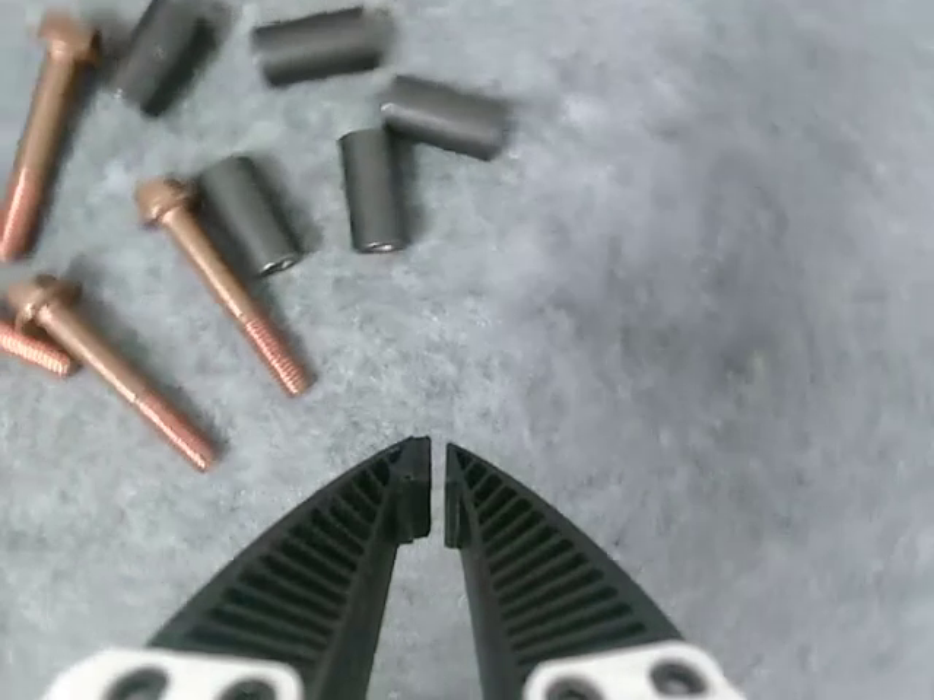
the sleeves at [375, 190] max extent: 36 mm
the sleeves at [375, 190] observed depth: 198 mm
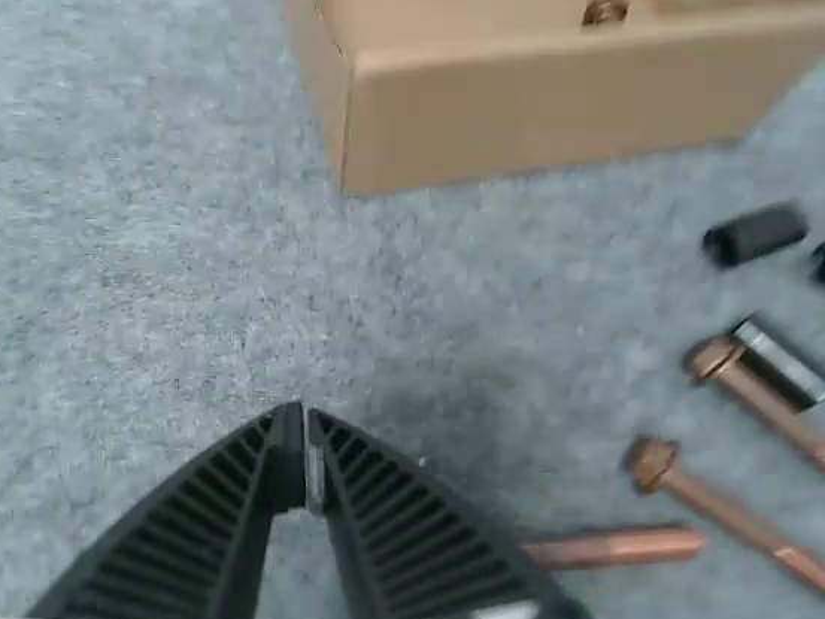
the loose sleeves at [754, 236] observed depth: 255 mm
